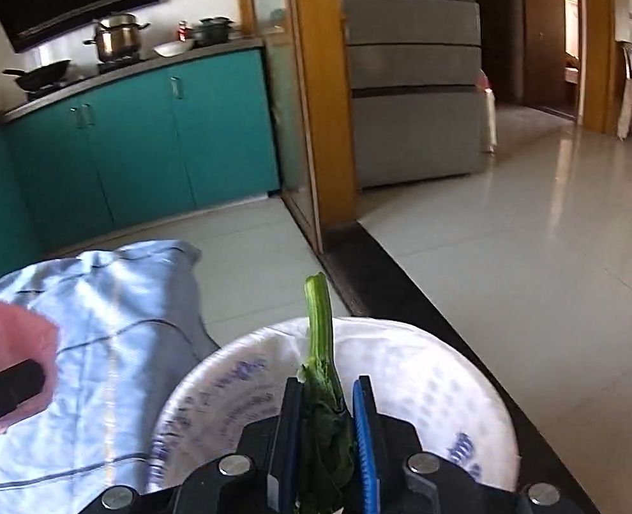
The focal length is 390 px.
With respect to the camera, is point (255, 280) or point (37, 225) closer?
point (255, 280)

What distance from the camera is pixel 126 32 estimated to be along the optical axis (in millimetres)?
1518

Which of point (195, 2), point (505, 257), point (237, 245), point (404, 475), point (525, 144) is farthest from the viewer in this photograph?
point (525, 144)

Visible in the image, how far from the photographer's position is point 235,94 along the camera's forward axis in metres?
1.64

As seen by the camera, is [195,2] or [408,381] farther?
[195,2]

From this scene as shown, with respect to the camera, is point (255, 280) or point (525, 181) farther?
point (525, 181)

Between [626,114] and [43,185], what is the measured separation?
14.647 ft

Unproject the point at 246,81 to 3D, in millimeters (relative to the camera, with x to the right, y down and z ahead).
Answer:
(-313, -791, 1629)

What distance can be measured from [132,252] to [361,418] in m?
0.52

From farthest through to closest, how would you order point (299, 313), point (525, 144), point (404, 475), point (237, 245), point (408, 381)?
point (525, 144)
point (237, 245)
point (299, 313)
point (408, 381)
point (404, 475)

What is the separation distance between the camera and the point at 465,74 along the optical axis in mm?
1695

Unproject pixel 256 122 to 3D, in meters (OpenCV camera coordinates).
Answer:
(-0.274, -0.623, 1.733)

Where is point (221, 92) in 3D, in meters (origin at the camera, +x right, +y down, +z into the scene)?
(-0.421, -0.739, 1.618)

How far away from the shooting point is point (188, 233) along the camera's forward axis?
1714 mm

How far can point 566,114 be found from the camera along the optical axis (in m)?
3.51

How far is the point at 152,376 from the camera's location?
1.057ft

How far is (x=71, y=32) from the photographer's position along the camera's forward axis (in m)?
1.61

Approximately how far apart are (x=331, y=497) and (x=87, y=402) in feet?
0.98

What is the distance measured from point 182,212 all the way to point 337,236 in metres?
0.80

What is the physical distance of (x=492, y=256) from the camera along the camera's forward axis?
134.3 cm

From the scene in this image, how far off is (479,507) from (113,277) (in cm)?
51.0

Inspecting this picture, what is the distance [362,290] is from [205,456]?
0.94 metres

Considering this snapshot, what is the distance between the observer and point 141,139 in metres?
1.60
